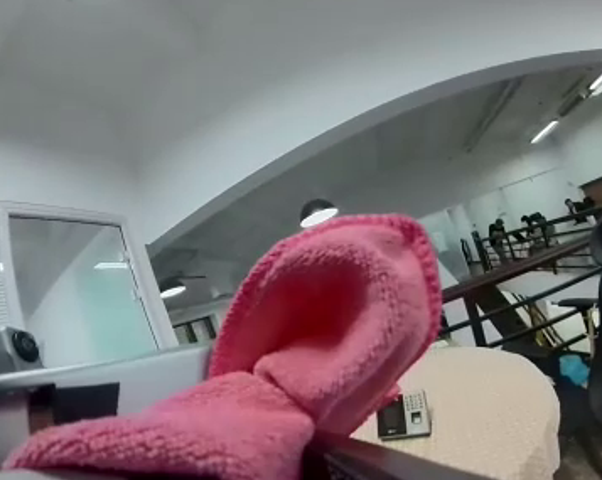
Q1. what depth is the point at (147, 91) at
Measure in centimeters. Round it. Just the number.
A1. 242

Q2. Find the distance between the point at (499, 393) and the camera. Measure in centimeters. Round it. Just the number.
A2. 61

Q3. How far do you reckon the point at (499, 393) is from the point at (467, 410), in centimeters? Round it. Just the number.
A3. 12

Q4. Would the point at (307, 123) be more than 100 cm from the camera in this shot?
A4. Yes.

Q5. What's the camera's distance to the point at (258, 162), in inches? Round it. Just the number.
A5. 76

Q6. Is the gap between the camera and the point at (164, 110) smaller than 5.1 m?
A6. Yes.

